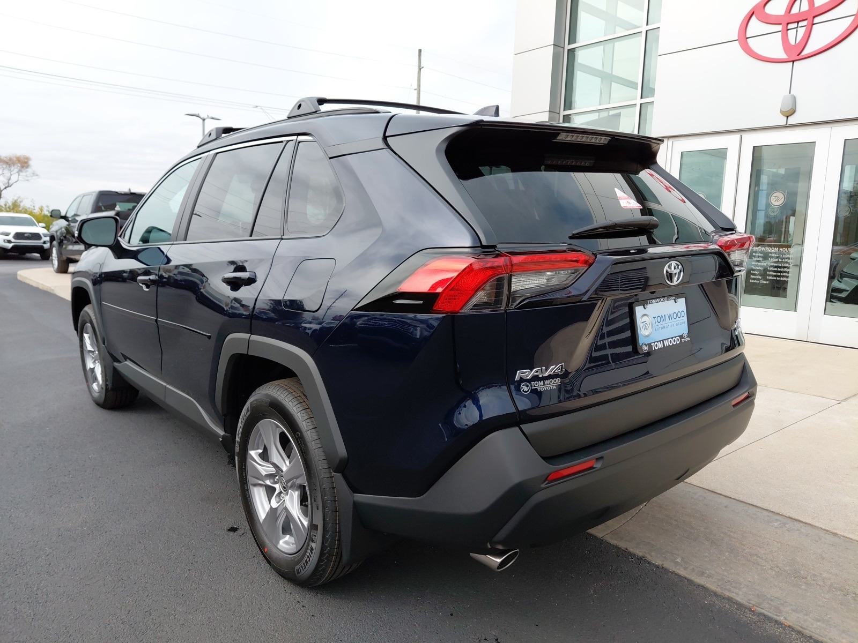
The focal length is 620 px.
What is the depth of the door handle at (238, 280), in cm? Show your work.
Edge pixels: (221, 280), (256, 278)
True size ≈ 12.9 cm
Size in the image = √((256 − 221)² + (280 − 278)²) = 35 px
Depth = focal length × true size ÷ size in the image = 620 × 12.9 ÷ 35 = 228.5 cm
